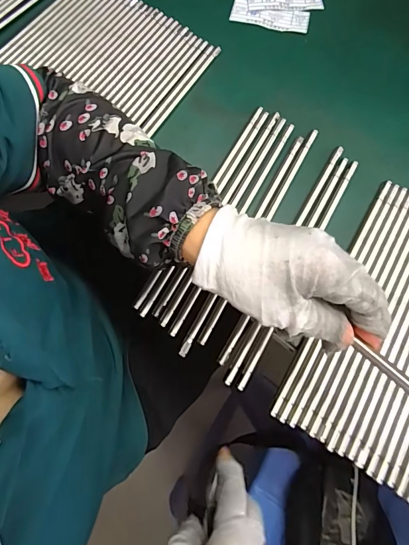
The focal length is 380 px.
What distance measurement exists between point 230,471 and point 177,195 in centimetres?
23.4

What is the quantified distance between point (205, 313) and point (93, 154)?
0.168m

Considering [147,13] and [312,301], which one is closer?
[312,301]

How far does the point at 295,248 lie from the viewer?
225mm

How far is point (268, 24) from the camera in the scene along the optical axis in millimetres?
413

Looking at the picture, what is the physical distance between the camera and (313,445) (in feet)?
2.002

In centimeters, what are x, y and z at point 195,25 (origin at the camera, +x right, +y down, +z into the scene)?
(-1.2, -30.2, 40.1)

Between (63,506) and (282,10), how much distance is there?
517 millimetres

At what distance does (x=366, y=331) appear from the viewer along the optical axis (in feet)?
0.819

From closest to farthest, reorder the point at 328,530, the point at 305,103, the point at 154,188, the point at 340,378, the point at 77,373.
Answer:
the point at 154,188 < the point at 77,373 < the point at 340,378 < the point at 305,103 < the point at 328,530

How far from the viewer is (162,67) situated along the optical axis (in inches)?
15.67

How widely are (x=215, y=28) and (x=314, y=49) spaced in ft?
0.405

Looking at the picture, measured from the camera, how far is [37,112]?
0.250 meters

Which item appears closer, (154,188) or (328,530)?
(154,188)

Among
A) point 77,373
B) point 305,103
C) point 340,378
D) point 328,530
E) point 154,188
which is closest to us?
point 154,188

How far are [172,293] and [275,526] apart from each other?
1.395 feet

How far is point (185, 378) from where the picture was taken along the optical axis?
19.86 inches

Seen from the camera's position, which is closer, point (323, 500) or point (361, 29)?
point (361, 29)

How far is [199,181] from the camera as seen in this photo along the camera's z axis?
9.47 inches

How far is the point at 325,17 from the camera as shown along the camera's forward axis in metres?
0.416

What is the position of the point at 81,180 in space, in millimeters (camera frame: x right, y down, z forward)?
(-89, -70, 263)

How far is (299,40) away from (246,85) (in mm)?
100

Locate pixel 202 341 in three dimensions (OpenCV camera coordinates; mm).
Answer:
(-3, 49, 348)
